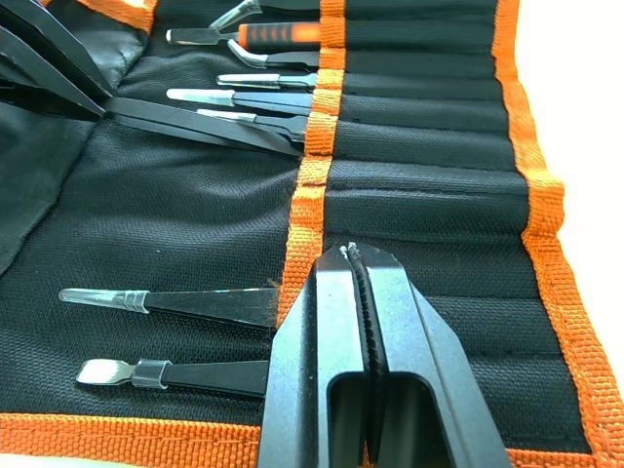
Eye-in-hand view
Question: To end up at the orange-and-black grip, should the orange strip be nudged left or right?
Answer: Left

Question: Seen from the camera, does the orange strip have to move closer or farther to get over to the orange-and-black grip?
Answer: Farther

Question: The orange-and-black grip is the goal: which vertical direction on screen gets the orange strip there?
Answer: Up

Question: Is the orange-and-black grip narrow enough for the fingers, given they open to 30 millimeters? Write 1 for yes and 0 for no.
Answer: 1

